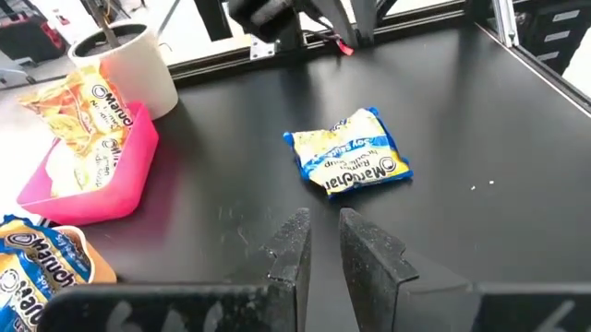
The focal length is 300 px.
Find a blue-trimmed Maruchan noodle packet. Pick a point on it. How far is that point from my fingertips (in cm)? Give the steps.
Where the fingertips would meet: pixel (325, 221), depth ~ 11.0 cm
Blue-trimmed Maruchan noodle packet: pixel (349, 160), depth ~ 34.1 cm
Ahead = object depth - fingertip depth = 34.1 - 11.0 = 23.1 cm
Right of the fingertips ~ 4.8 cm
Down from the fingertips ~ -2.9 cm
Total distance = sqrt(ahead**2 + right**2 + down**2) = sqrt(23.1**2 + 4.8**2 + (-2.9)**2) = 23.8 cm
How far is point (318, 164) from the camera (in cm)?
35.3
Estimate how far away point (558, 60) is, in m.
0.650
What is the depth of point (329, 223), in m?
0.335
